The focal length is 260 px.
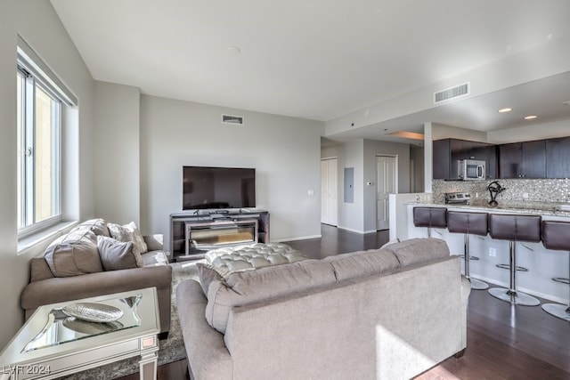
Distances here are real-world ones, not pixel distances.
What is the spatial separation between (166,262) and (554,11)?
4224 millimetres

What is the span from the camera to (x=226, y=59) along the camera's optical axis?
123 inches

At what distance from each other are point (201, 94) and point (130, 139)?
1.33m

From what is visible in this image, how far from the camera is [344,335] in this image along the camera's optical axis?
4.11 ft

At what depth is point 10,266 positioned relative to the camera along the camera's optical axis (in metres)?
1.54

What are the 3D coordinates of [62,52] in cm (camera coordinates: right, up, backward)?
(-214, 132, -250)

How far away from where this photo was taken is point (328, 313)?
1.20 meters

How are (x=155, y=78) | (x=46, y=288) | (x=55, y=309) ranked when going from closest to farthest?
(x=55, y=309) → (x=46, y=288) → (x=155, y=78)

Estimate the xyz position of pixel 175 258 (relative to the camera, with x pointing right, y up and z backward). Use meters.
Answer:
(-1.79, -1.11, -4.23)

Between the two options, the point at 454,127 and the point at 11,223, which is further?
the point at 454,127

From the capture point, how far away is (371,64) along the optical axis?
3232 mm

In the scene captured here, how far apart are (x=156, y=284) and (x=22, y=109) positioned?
1748mm

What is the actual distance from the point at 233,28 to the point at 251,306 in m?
2.53

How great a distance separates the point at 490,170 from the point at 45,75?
672 centimetres

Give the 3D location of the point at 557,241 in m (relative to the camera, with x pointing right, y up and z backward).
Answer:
(2.65, -0.50, -2.53)

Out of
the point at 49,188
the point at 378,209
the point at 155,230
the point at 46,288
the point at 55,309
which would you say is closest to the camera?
the point at 55,309

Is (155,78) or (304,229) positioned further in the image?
(304,229)

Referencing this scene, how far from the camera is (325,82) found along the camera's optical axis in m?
3.82

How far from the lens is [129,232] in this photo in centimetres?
292

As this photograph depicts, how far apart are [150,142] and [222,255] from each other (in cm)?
266

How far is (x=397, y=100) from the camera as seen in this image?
4.36 meters

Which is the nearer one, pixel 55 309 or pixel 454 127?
pixel 55 309

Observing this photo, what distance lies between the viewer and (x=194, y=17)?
7.76 ft
